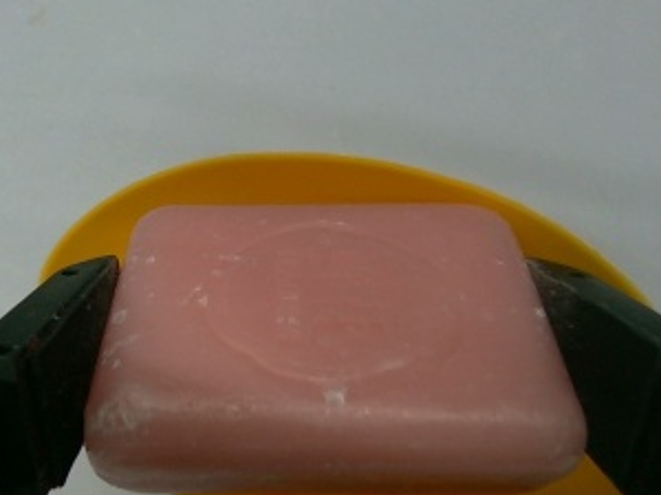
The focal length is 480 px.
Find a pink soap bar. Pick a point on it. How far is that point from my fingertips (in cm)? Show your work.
Where the fingertips would meet: pixel (312, 291), depth ≈ 11.2 cm
Pink soap bar: pixel (331, 357), depth ≈ 7.1 cm
Ahead = object depth - fingertip depth = 7.1 - 11.2 = -4.1 cm
Right of the fingertips ≈ 0.0 cm
Down from the fingertips ≈ 0.7 cm
Distance = sqrt(ahead^2 + right^2 + down^2) = sqrt((-4.1)^2 + 0.0^2 + 0.7^2) = 4.2 cm
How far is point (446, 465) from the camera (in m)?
0.066
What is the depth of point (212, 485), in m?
0.068
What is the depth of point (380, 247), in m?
0.082
